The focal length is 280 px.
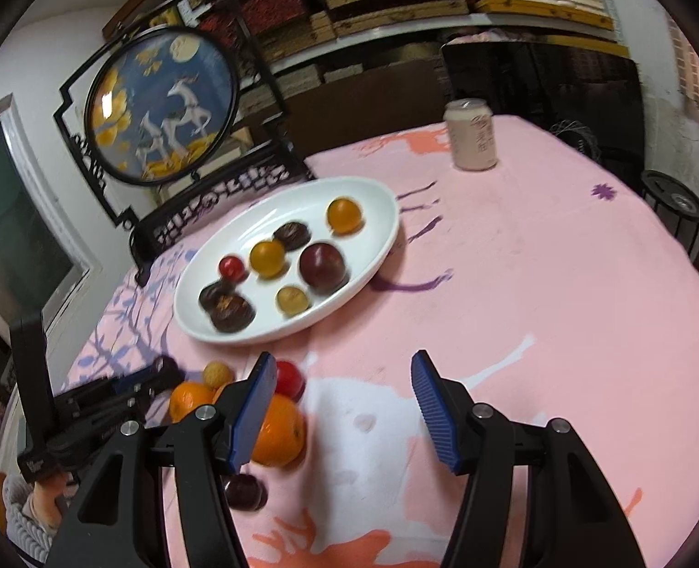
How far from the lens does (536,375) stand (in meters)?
0.134

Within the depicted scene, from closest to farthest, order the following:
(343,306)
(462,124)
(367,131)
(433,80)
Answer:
(343,306)
(462,124)
(433,80)
(367,131)

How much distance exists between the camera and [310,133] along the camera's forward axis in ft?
3.449

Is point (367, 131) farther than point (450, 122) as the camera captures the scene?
Yes

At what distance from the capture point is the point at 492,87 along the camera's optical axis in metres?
1.915

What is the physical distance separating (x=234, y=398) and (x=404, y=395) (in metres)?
0.108

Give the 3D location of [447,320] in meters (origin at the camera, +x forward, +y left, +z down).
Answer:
(0.188, -0.068, 0.025)

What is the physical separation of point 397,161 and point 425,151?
54 millimetres

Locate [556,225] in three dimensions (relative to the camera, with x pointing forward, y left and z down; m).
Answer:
(0.208, -0.193, -0.055)

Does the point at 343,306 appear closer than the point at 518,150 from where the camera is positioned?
Yes

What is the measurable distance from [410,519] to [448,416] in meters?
0.084

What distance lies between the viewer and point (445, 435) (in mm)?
73

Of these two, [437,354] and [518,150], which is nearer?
[437,354]

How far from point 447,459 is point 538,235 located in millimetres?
220

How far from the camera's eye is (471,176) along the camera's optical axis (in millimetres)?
320

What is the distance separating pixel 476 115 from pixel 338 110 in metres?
0.874

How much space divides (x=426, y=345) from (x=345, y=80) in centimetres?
109.8

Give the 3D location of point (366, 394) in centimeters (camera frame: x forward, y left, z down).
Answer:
(16.9, -1.1, 7.0)

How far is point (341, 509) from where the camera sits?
11.7 centimetres

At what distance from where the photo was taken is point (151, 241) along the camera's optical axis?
0.466m

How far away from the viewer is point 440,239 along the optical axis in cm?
25.0

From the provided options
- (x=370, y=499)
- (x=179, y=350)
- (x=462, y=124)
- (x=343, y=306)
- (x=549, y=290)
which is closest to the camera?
(x=370, y=499)

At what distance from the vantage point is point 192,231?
501mm
